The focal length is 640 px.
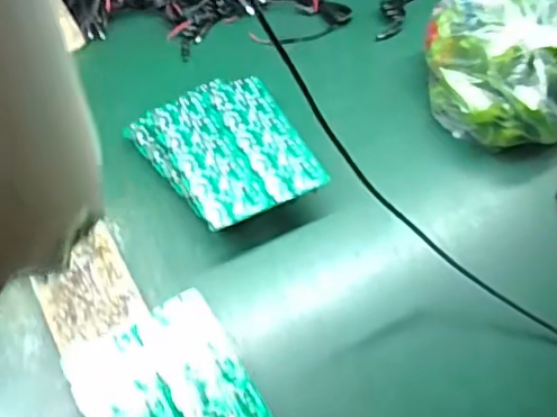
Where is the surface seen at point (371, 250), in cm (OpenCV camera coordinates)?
(9.0, 3.9, 61.6)

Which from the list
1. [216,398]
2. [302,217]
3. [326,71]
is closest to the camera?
[216,398]

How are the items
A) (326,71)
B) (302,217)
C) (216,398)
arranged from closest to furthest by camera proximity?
(216,398), (302,217), (326,71)

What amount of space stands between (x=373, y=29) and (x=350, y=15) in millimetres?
35

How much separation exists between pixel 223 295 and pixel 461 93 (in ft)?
1.069

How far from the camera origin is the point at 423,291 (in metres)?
0.600

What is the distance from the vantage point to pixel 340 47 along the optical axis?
0.796 m

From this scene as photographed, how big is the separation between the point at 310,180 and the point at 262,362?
0.178m

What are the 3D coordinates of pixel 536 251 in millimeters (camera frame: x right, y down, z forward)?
(249, 41, 616)

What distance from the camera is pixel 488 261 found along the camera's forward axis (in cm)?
62.0

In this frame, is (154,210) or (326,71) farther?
(326,71)

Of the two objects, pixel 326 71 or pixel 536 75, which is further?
pixel 326 71

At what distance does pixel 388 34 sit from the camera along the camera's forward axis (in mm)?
806

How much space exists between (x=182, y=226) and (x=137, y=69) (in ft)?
0.840

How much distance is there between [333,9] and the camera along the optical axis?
819 mm

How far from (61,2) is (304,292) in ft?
1.649

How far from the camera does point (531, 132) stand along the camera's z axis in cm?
66.4

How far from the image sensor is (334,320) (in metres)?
0.588

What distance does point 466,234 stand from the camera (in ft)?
2.097

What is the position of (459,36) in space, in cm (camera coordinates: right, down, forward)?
(19.8, -18.9, 68.9)

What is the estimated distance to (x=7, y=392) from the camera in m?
0.552

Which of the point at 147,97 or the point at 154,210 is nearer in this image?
the point at 154,210

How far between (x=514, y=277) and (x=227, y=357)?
0.280 meters
